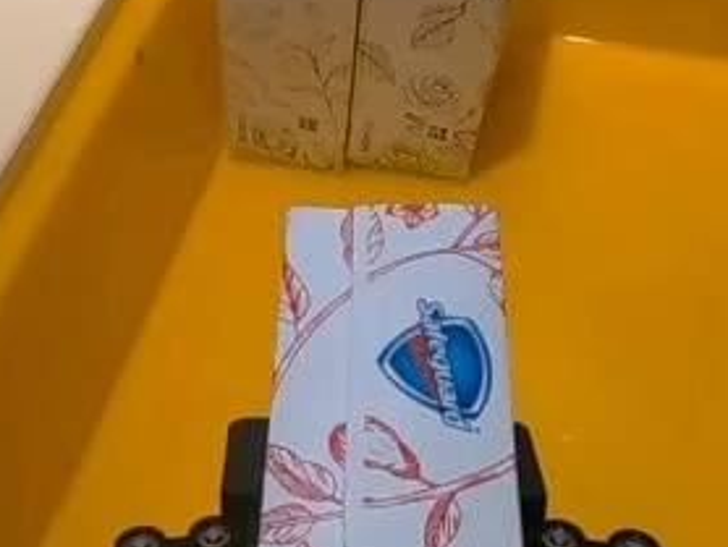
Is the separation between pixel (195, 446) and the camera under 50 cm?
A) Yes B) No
A
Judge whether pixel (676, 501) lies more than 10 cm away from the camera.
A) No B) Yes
B
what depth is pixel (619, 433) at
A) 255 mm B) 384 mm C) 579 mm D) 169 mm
A
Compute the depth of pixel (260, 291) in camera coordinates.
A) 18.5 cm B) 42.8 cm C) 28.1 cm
C
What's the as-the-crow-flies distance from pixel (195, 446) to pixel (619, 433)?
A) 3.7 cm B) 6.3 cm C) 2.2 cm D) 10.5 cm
D
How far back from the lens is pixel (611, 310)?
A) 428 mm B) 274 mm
B
